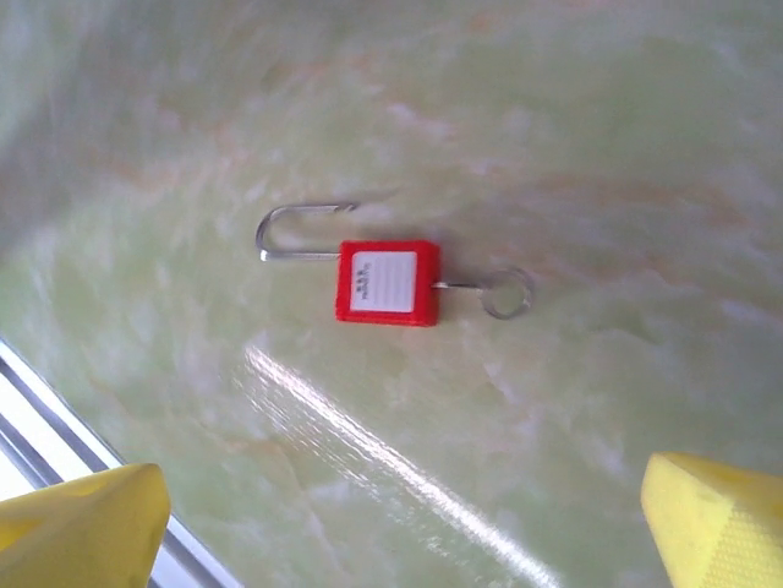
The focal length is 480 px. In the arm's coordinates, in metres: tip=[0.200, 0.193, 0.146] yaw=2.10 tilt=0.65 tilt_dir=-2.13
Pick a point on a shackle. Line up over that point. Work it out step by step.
Shackle: pixel (300, 227)
Spot straight below the gripper: (499, 409)
Gap right in the picture ~ -0.100 m
Gap up in the picture ~ 0.096 m
Picture right, in the arm's axes = (cos(yaw), sin(yaw)) = (cos(2.10), sin(2.10)) = (-0.505, 0.863)
Picture up, in the arm's axes = (-sin(yaw), cos(yaw)) = (-0.863, -0.505)
Move = gap right * picture right + gap up * picture up = -0.100 * (-0.505, 0.863) + 0.096 * (-0.863, -0.505) = (-0.032, -0.135) m
Goal = tip + move = (0.200, 0.193) + (-0.032, -0.135) = (0.168, 0.058) m
Length of the move = sqrt((-0.032)**2 + (-0.135)**2) = 0.139 m
Lined up already (within 0.02 m)? 0.139 >= 0.02, so no
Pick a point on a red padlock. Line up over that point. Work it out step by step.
Red padlock: pixel (388, 282)
Spot straight below the gripper: (499, 409)
Gap right in the picture ~ -0.043 m
Gap up in the picture ~ 0.059 m
Picture right, in the arm's axes = (cos(yaw), sin(yaw)) = (cos(2.10), sin(2.10)) = (-0.505, 0.863)
Picture up, in the arm's axes = (-sin(yaw), cos(yaw)) = (-0.863, -0.505)
Move = gap right * picture right + gap up * picture up = -0.043 * (-0.505, 0.863) + 0.059 * (-0.863, -0.505) = (-0.029, -0.067) m
Goal = tip + move = (0.200, 0.193) + (-0.029, -0.067) = (0.171, 0.126) m
Length of the move = sqrt((-0.029)**2 + (-0.067)**2) = 0.073 m
Lined up already (within 0.02 m)? 0.073 >= 0.02, so no
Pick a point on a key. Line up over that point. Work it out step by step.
Key: pixel (453, 286)
Spot straight below the gripper: (499, 409)
Gap right in the picture ~ -0.018 m
Gap up in the picture ~ 0.058 m
Picture right, in the arm's axes = (cos(yaw), sin(yaw)) = (cos(2.10), sin(2.10)) = (-0.505, 0.863)
Picture up, in the arm's axes = (-sin(yaw), cos(yaw)) = (-0.863, -0.505)
Move = gap right * picture right + gap up * picture up = -0.018 * (-0.505, 0.863) + 0.058 * (-0.863, -0.505) = (-0.041, -0.045) m
Goal = tip + move = (0.200, 0.193) + (-0.041, -0.045) = (0.159, 0.148) m
Length of the move = sqrt((-0.041)**2 + (-0.045)**2) = 0.061 m
Lined up already (within 0.02 m)? 0.061 >= 0.02, so no
